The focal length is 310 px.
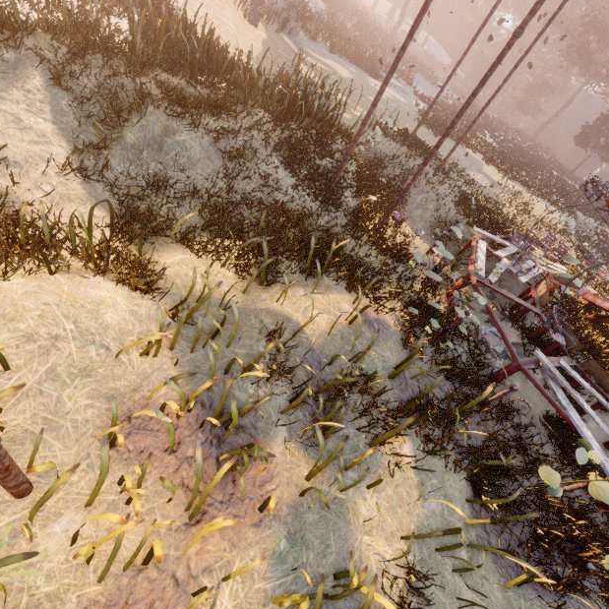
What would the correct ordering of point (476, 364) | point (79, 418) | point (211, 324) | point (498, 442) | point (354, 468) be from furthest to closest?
point (476, 364) → point (498, 442) → point (211, 324) → point (354, 468) → point (79, 418)

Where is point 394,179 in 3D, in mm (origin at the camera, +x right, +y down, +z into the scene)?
(4042, -5617, 14163)

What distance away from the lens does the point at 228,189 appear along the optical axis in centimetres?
840

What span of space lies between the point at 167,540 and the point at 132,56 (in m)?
9.79

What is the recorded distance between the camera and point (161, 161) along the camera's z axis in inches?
297

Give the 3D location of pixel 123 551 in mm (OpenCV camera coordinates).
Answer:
(-1889, 2582, 3293)

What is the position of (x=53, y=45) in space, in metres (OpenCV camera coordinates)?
(-5.56, -5.74, 7.10)

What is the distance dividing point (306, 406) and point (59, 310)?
396cm

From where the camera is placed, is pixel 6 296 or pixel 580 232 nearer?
pixel 6 296

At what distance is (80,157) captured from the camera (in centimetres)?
690

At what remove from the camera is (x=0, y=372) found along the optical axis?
360 centimetres

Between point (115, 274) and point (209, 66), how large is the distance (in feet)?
32.0

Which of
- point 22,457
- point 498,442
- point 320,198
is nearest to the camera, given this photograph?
point 22,457

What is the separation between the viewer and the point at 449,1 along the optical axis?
67.8 m

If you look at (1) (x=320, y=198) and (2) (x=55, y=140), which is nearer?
(2) (x=55, y=140)

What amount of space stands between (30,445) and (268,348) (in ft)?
9.78

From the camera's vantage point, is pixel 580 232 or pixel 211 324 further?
pixel 580 232

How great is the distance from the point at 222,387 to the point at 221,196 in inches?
220

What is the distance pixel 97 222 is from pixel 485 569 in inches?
366

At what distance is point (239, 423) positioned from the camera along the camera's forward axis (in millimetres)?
4755

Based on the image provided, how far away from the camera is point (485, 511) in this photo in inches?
234

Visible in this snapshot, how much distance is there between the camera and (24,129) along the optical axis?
631cm

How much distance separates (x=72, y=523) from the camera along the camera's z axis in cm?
325
